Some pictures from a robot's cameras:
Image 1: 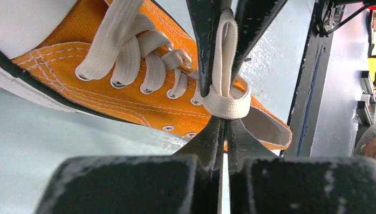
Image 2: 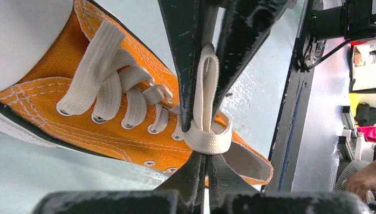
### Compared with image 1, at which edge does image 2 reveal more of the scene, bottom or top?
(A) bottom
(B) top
(B)

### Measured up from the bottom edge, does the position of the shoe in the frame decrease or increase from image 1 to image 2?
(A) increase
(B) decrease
(B)

